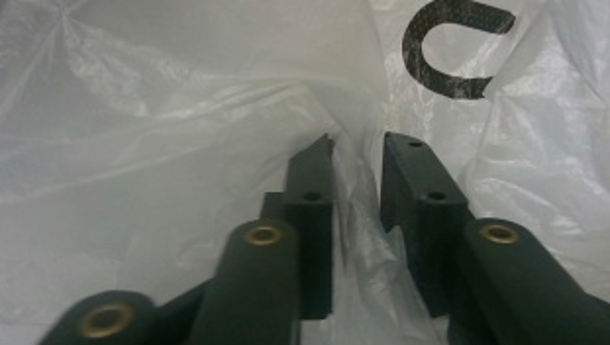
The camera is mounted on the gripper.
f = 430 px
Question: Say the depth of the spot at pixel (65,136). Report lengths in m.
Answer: 0.169 m.

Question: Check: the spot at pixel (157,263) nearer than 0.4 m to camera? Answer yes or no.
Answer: Yes.

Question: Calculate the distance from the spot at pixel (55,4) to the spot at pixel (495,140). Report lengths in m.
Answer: 0.179 m.

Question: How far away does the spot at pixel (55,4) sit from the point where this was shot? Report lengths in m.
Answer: 0.169 m.

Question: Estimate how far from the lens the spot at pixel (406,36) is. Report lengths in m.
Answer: 0.171 m.

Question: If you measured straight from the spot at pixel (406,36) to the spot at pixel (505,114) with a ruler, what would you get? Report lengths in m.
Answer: 0.051 m.

